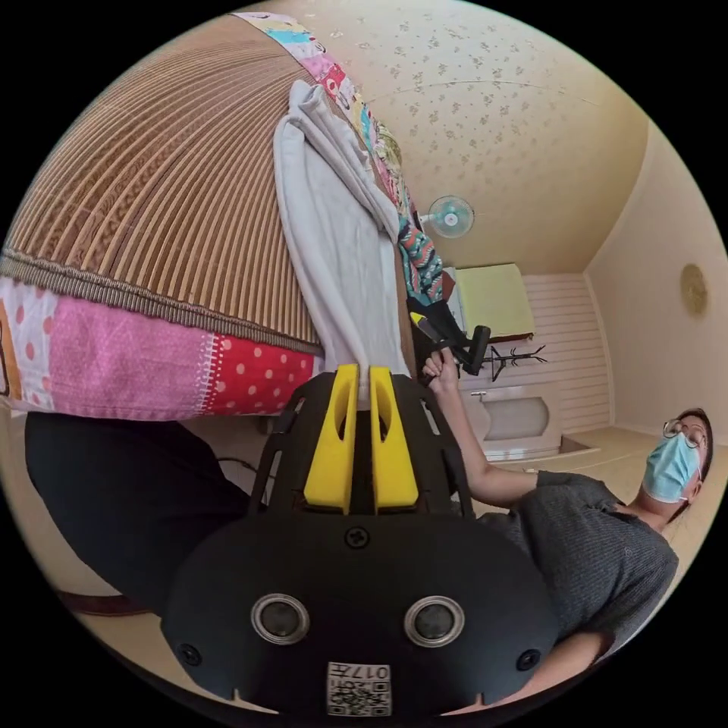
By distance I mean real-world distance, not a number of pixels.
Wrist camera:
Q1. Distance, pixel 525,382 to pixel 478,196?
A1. 8.5 ft

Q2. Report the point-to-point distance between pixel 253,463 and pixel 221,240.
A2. 3.4 ft

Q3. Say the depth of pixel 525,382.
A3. 8.9 ft

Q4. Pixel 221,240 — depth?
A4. 0.5 ft

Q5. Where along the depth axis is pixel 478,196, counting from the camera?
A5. 5.0 ft

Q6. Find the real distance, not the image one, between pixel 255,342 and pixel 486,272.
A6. 10.9 ft

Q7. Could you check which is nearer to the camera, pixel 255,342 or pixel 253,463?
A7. Pixel 255,342

